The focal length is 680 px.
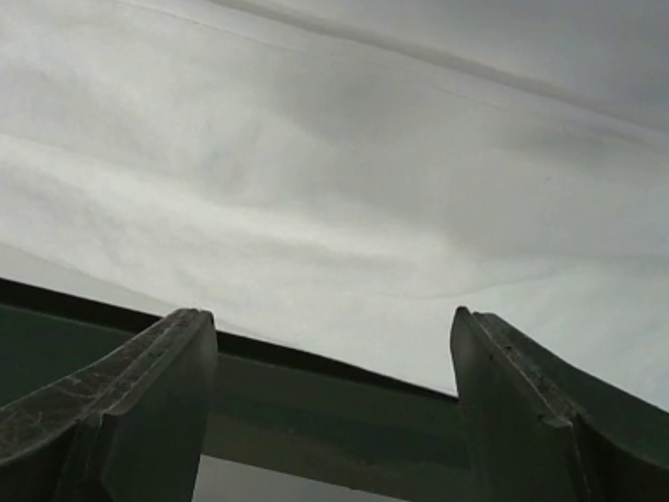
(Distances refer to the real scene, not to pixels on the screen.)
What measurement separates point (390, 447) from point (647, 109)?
0.24 metres

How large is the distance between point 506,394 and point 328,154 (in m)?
0.10

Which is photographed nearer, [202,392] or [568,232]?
[202,392]

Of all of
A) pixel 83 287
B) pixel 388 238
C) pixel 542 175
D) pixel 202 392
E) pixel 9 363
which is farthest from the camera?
pixel 9 363

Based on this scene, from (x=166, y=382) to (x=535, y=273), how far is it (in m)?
0.14

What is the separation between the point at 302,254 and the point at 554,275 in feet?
0.27

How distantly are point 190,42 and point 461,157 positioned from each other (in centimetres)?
7.5

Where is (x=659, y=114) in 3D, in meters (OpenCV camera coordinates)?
(0.076, -0.032, 0.157)

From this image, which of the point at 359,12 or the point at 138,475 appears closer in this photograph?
the point at 138,475

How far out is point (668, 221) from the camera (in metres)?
0.18

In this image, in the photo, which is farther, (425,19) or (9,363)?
(9,363)

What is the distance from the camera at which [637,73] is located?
0.15 m

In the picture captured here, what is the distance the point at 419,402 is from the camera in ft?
1.00

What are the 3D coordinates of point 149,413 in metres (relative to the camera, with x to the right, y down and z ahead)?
(-0.027, 0.024, 0.100)

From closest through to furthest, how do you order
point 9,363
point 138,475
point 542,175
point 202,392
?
point 138,475 < point 202,392 < point 542,175 < point 9,363

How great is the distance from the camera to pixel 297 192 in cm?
20.4

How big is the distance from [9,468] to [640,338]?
0.707ft

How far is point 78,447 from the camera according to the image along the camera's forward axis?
0.07m

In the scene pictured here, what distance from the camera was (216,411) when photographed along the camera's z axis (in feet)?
1.17

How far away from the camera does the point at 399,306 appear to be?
0.24m

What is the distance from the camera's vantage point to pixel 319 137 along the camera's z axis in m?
0.18

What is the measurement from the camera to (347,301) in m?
0.25

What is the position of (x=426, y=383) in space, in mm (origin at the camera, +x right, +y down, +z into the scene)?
(39, 55, 286)
